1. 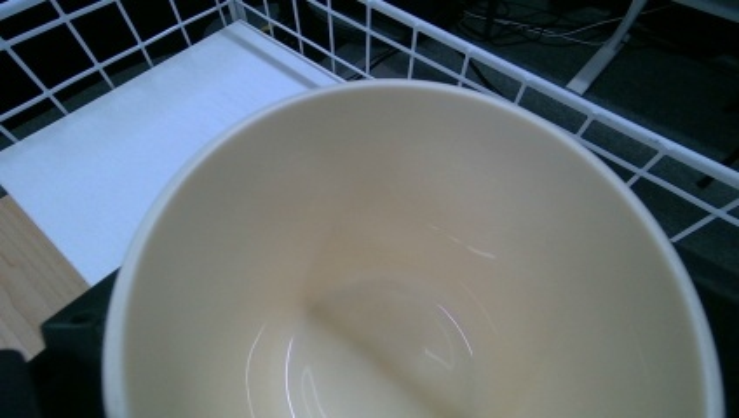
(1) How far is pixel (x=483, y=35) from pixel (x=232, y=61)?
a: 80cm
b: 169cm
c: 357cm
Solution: b
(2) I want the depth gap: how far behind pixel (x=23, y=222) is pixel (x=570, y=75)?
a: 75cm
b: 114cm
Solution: b
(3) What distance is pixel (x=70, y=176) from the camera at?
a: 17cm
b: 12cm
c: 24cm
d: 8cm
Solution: a
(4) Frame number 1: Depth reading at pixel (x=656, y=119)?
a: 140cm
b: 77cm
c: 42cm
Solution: a
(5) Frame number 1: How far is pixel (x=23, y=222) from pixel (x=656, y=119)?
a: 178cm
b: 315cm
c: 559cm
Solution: a
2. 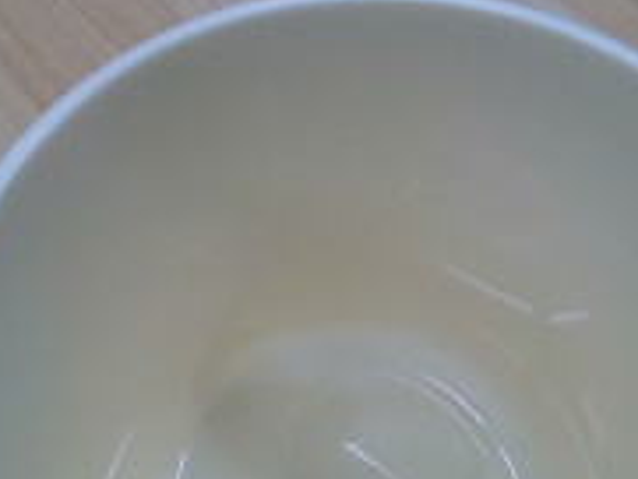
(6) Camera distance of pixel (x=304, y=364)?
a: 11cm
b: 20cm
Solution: a
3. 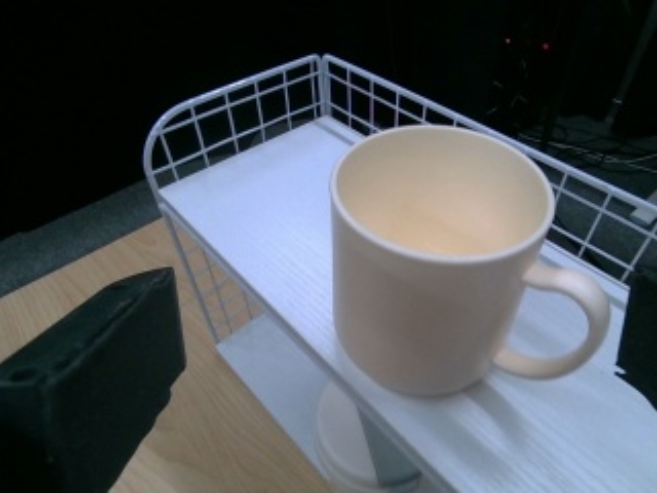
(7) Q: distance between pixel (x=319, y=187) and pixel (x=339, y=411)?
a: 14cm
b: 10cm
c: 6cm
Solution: a
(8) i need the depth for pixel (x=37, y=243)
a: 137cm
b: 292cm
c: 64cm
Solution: a
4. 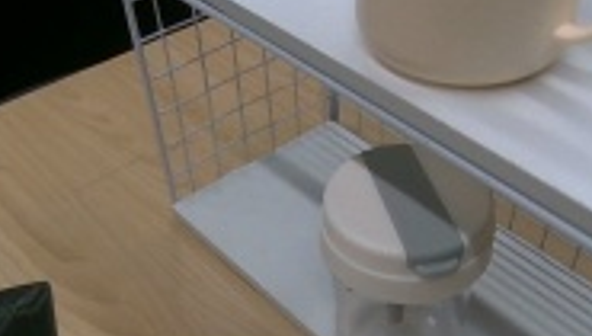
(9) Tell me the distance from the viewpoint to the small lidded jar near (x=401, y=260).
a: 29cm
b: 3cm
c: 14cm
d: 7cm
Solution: a
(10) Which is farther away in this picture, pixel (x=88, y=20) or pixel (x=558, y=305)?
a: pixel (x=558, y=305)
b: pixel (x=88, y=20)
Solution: b
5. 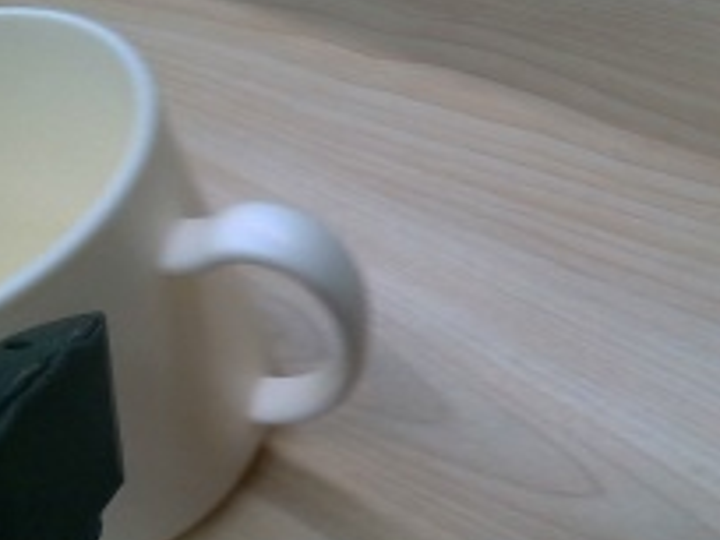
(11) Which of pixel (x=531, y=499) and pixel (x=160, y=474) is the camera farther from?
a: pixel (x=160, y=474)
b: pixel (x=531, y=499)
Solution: b
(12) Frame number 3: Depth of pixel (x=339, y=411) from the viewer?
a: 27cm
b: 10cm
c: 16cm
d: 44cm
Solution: a
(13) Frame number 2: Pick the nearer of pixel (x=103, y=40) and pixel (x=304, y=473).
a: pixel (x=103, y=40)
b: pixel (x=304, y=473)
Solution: b
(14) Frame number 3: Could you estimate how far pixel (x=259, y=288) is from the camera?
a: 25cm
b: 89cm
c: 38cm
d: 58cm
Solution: a
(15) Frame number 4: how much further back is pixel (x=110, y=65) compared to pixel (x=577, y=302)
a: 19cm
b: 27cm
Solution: b
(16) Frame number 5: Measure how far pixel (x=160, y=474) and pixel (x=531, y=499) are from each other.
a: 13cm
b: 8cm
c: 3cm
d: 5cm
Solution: b
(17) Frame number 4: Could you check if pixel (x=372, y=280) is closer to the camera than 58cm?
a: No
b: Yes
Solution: b
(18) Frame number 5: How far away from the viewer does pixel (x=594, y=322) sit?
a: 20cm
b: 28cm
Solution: a
